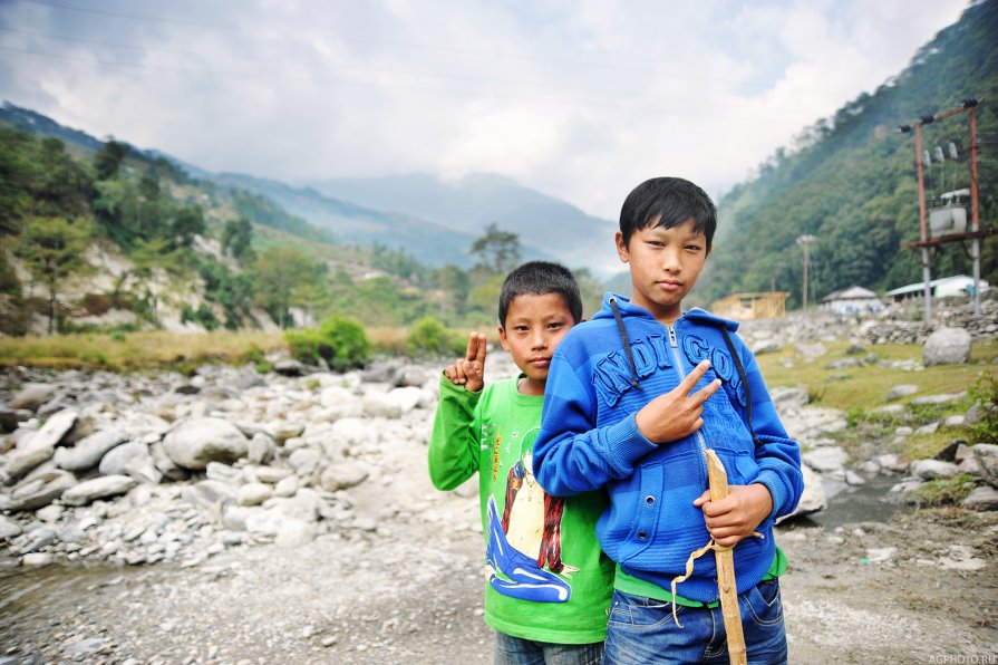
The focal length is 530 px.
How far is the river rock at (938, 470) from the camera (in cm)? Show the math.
Edges: (910, 472), (958, 466)
Actual size ≈ 37.3 cm
Size in the image = √((958 − 910)² + (472 − 466)²) = 48 px
Distance = focal length × actual size / size in the image = 530 × 37.3 / 48 = 411.9 cm
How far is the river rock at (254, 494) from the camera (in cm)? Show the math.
Edges: (236, 495), (272, 493)
Actual size ≈ 32.3 cm
Size in the image = √((272 − 236)² + (495 − 493)²) = 36 px
Distance = focal length × actual size / size in the image = 530 × 32.3 / 36 = 475.5 cm
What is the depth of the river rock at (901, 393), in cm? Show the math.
Edges: (885, 396), (918, 386)
Actual size ≈ 35.7 cm
Size in the image = √((918 − 885)² + (396 − 386)²) = 34 px
Distance = focal length × actual size / size in the image = 530 × 35.7 / 34 = 556.5 cm
